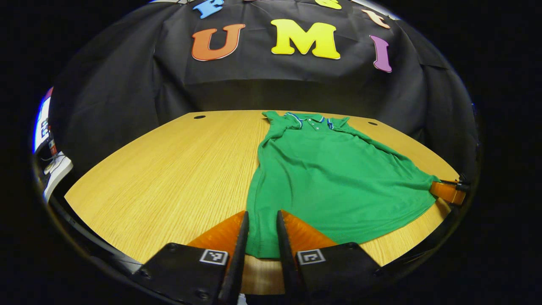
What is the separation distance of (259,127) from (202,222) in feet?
1.07

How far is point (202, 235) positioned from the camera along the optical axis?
80 millimetres

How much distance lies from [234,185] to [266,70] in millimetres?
647

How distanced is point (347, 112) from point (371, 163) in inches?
22.02

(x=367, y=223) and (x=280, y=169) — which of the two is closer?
(x=367, y=223)

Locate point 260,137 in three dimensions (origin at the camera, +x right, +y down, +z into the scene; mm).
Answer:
(-24, -50, 331)

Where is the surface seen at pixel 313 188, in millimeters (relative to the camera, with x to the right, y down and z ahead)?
(62, 53, 179)

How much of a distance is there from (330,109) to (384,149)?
1.537 feet

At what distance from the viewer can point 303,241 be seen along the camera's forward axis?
81 millimetres

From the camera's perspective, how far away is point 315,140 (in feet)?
1.04

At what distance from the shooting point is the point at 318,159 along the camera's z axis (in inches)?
9.60

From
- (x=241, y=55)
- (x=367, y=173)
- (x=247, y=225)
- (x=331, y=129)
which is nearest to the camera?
(x=247, y=225)

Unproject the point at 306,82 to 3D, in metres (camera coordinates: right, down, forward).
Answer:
(0.187, -0.414, 0.579)

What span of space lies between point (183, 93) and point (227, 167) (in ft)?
2.18

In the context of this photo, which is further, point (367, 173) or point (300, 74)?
point (300, 74)

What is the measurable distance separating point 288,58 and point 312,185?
2.265 feet

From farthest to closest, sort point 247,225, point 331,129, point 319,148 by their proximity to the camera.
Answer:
point 331,129, point 319,148, point 247,225

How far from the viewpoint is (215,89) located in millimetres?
584

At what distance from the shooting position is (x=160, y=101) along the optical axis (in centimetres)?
53.8

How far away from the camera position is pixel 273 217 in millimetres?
135

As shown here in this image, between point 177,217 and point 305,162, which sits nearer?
point 177,217

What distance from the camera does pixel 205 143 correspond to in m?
0.29

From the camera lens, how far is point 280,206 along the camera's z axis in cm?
15.2
